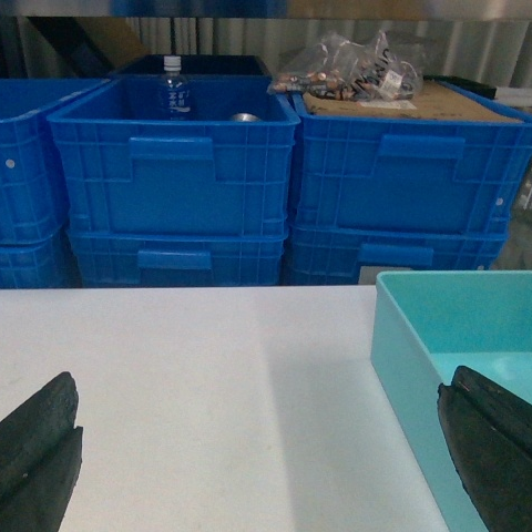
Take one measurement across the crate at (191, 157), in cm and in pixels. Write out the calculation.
Real span ≈ 29.0 cm
Opposite edges: (62, 157), (289, 157)
Span in pixels = 289 - 62 = 227 px
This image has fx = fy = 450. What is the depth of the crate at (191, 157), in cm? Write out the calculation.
Distance = focal length · real span / span in pixels = 450 · 29.0 / 227 = 57.5 cm
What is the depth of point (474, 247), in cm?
65.1
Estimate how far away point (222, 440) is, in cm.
38.8
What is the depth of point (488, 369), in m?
0.46
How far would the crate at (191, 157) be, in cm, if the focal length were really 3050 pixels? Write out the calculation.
Distance = focal length · real span / span in pixels = 3050 · 29.0 / 227 = 389.6 cm
